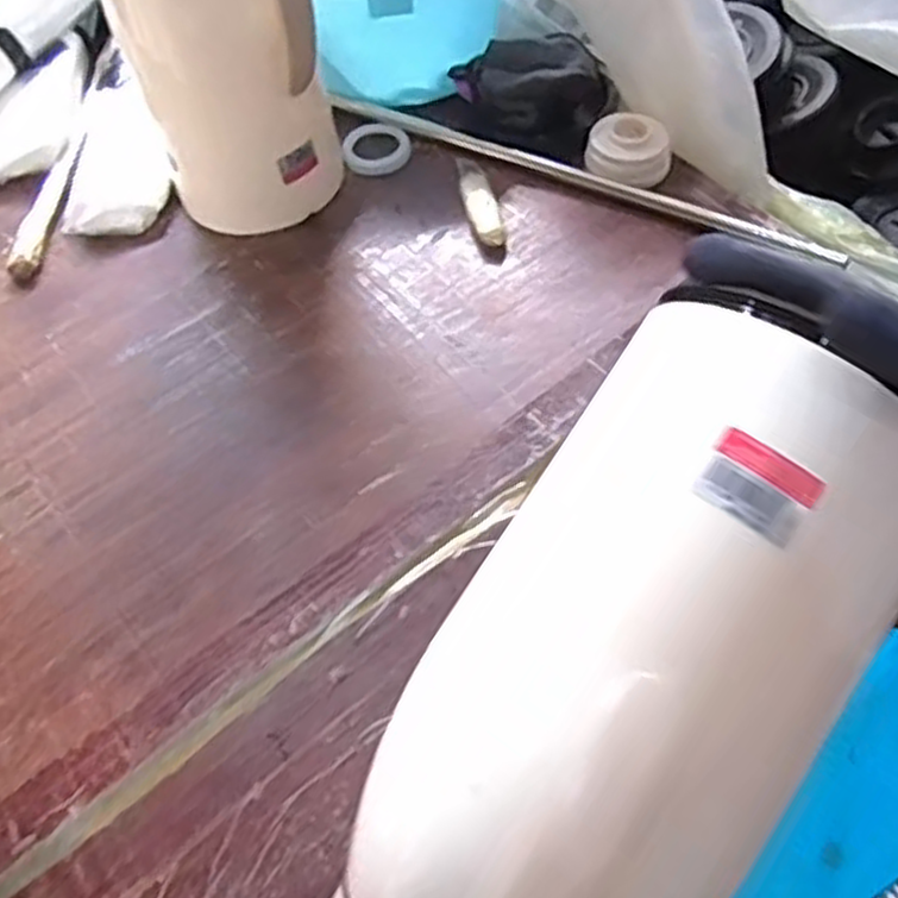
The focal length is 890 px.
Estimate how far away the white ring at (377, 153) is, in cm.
73.9
